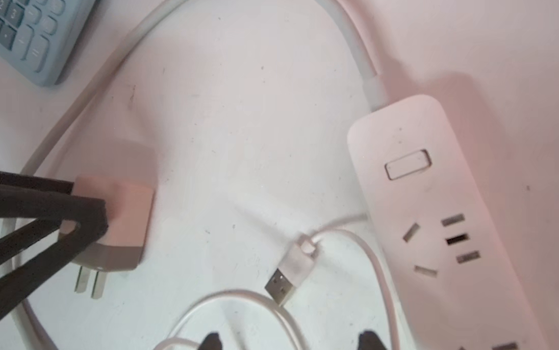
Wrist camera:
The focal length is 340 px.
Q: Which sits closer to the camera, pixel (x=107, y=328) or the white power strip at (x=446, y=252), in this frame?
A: The white power strip at (x=446, y=252)
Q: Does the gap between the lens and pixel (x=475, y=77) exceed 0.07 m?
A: Yes
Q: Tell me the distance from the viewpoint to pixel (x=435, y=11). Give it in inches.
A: 6.4 in
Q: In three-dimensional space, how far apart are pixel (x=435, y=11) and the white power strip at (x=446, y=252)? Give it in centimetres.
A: 10.9 cm
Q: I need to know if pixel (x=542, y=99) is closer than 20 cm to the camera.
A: Yes
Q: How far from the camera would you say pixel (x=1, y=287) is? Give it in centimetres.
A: 15.6 cm
